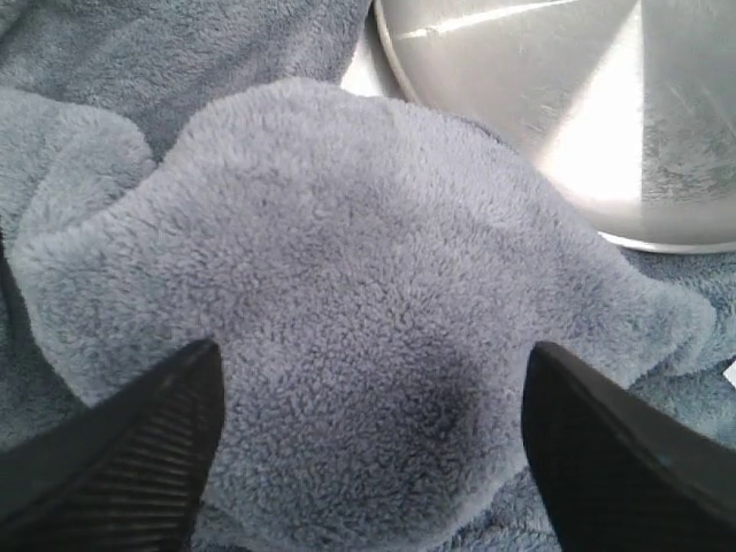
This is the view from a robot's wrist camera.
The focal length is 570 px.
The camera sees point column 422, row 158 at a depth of 16.5 centimetres.
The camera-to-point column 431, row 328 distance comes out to 15.3 centimetres.
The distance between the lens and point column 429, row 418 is 14.9 centimetres.
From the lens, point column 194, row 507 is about 10.6 centimetres away.
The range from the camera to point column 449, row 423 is 14.9 centimetres.
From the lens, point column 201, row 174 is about 14.4 centimetres away.
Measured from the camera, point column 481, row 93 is 26.1 centimetres away.
